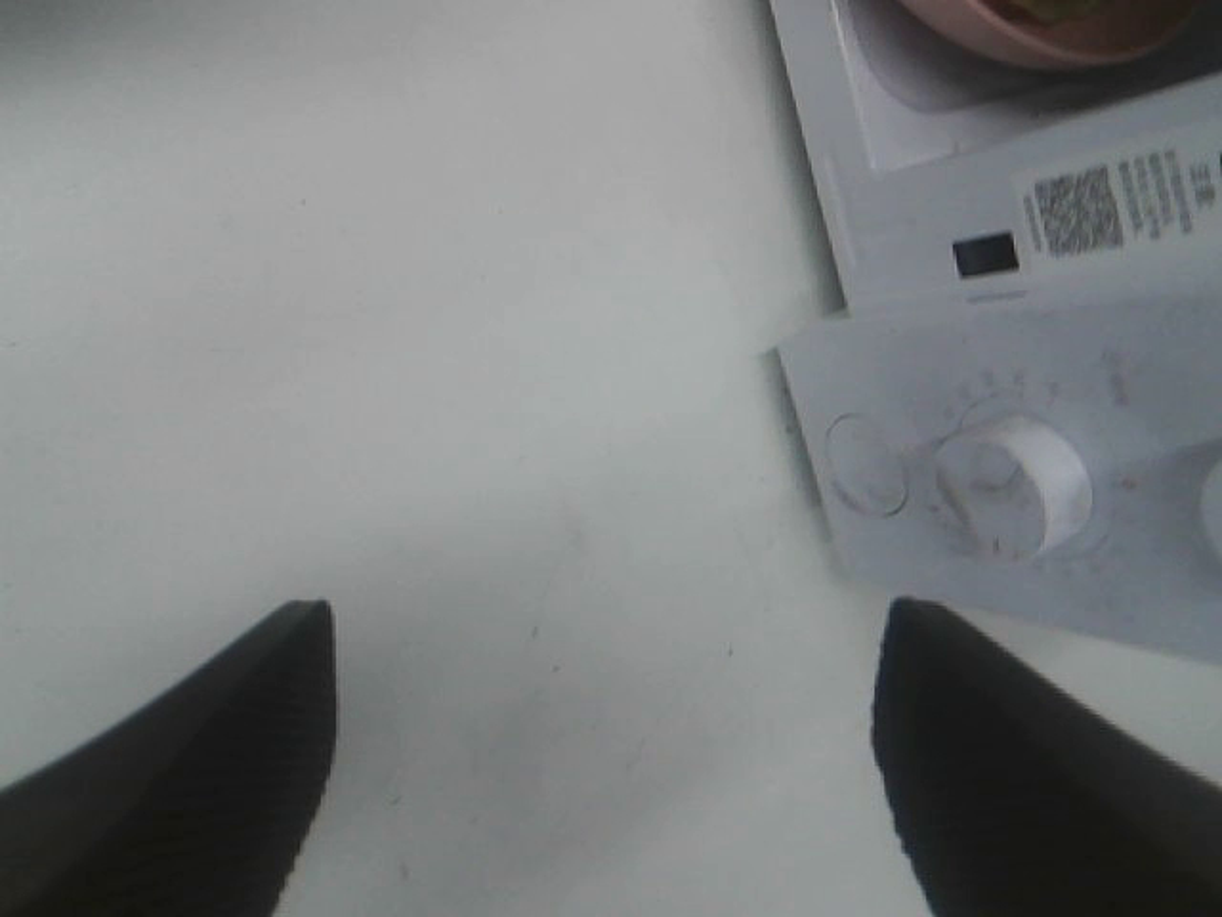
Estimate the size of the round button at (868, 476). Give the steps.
Physical size ≈ 3.5 cm
Edge pixels: (834, 424), (892, 514)
Size in the image = √((892 - 834)² + (514 - 424)²) = 107 px
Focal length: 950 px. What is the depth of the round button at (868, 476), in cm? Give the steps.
Distance = focal length × physical size / size in the image = 950 × 3.5 / 107 = 31.1 cm
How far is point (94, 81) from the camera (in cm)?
26.0
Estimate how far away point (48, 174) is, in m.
0.256
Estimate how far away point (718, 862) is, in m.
0.346
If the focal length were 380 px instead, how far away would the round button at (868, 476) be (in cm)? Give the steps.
Distance = focal length × physical size / size in the image = 380 × 3.5 / 107 = 12.4 cm
